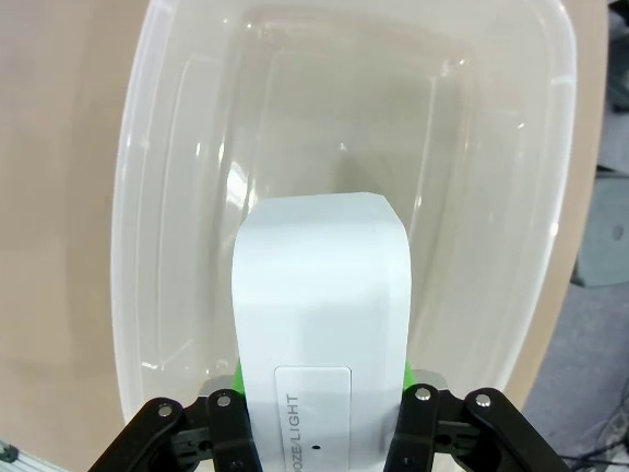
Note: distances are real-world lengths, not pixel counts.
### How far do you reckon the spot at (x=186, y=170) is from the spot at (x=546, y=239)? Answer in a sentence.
Taking depth into account, the spot at (x=186, y=170) and the spot at (x=546, y=239) are 234 mm apart.

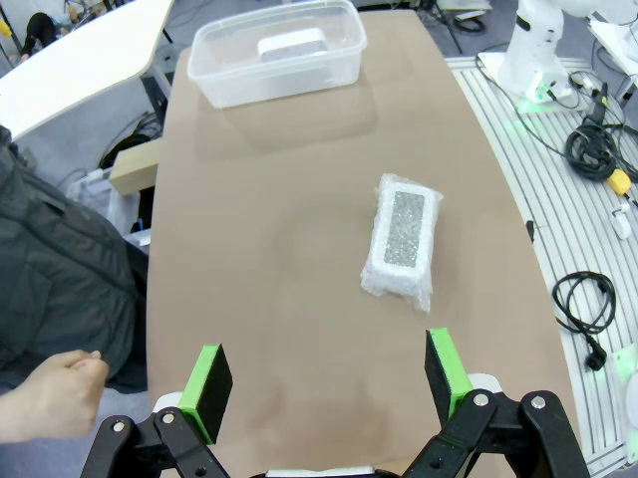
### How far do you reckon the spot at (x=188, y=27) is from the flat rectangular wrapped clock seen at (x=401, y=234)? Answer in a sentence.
Taking depth into account, the spot at (x=188, y=27) and the flat rectangular wrapped clock seen at (x=401, y=234) are 2826 mm apart.

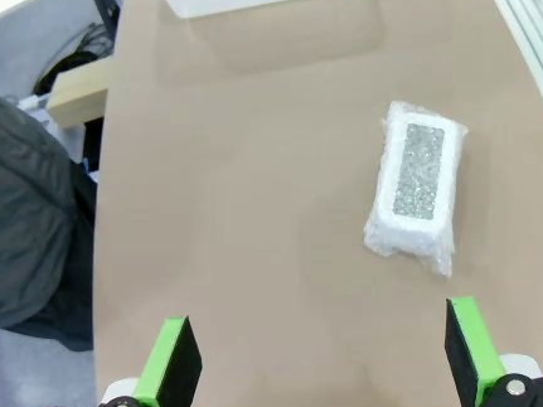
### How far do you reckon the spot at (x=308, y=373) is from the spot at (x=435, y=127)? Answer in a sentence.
Taking depth into account, the spot at (x=308, y=373) and the spot at (x=435, y=127) are 292 mm apart.

